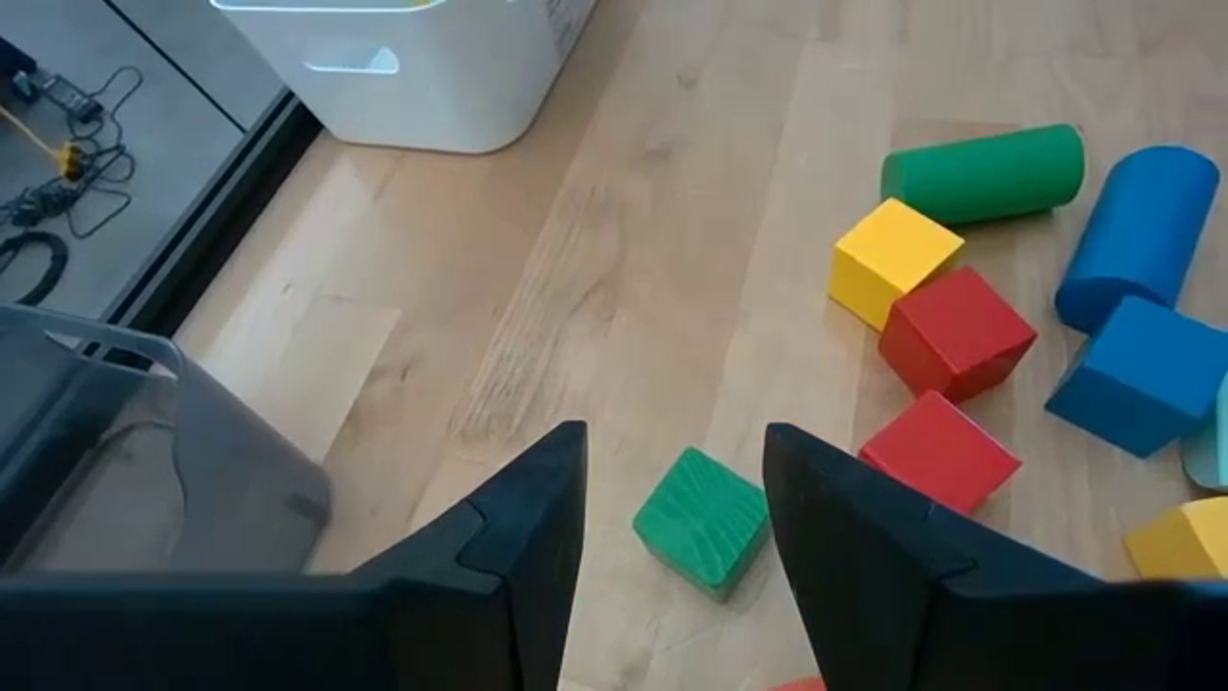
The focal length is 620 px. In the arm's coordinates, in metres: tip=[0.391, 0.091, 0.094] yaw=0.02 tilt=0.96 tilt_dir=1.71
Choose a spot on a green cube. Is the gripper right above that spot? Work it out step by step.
Green cube: at (701, 519)
Going straight down, the gripper lands at: (702, 566)
Offset right in the picture: about 0.001 m
Offset up in the picture: about 0.013 m
Picture right, in the arm's axes = (cos(yaw), sin(yaw)) = (cos(0.02), sin(0.02)) = (1.000, 0.020)
Picture up, in the arm's axes = (-sin(yaw), cos(yaw)) = (-0.020, 1.000)
Move = offset right * picture right + offset up * picture up = 0.001 * (1.000, 0.020) + 0.013 * (-0.020, 1.000) = (0.001, 0.013) m
Target = tip + move = (0.391, 0.091) + (0.001, 0.013) = (0.392, 0.104) m
Distance to move = sqrt(0.001^2 + 0.013^2) = 0.013 m
Lined up (within 0.02 m)? 0.013 < 0.02, so yes
